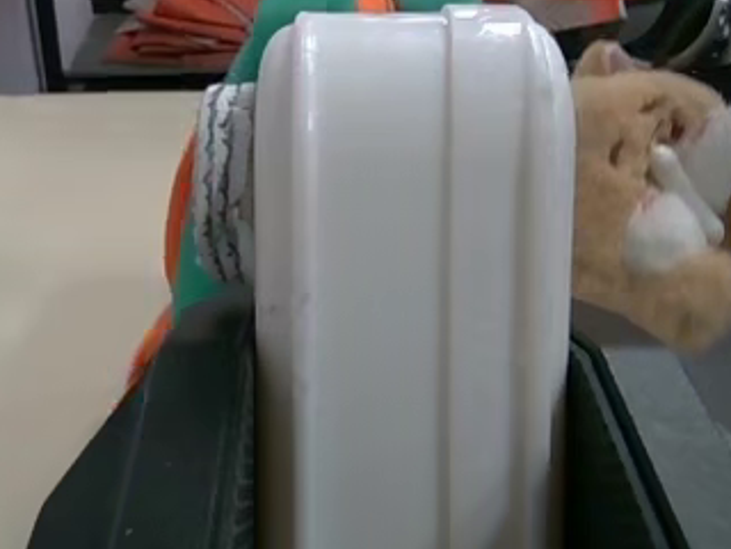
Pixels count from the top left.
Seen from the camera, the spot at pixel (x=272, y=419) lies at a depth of 76 millimetres.
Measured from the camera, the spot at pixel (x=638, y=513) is 63 millimetres away.
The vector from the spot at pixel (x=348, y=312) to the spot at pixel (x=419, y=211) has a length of 10 millimetres.
